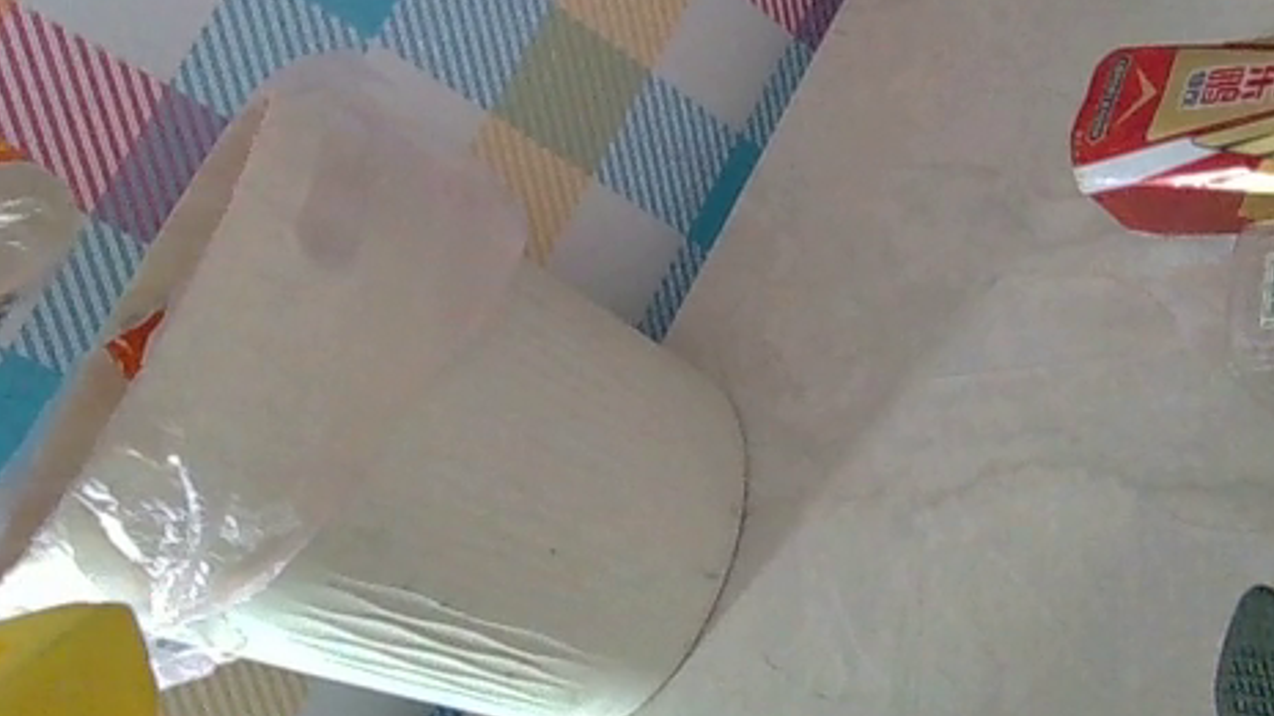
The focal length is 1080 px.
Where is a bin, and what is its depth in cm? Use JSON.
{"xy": [385, 462], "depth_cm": 44.9}
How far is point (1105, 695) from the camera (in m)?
0.367
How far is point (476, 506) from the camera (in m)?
0.477
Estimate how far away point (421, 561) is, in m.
0.470
